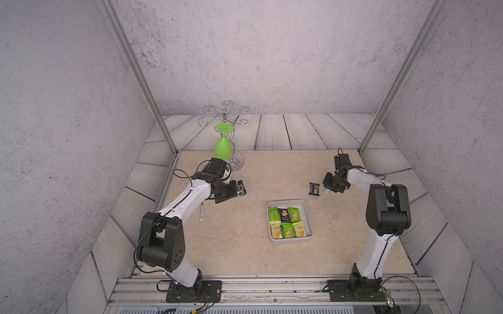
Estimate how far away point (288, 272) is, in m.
0.798
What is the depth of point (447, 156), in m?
0.710
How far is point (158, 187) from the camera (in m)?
1.090
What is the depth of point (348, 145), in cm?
125.1
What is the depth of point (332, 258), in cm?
82.7
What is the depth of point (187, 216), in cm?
52.4
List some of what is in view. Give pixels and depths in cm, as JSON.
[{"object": "tall green cookie packet", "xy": [274, 216], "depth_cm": 92.0}, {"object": "left aluminium frame post", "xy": [153, 104], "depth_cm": 100.2}, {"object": "aluminium front rail", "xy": [235, 291], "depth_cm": 75.8}, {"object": "green cookie packet front", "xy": [288, 228], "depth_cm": 88.1}, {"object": "yellow cookie packet", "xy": [275, 226], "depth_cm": 88.5}]
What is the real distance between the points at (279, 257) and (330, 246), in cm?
23.0
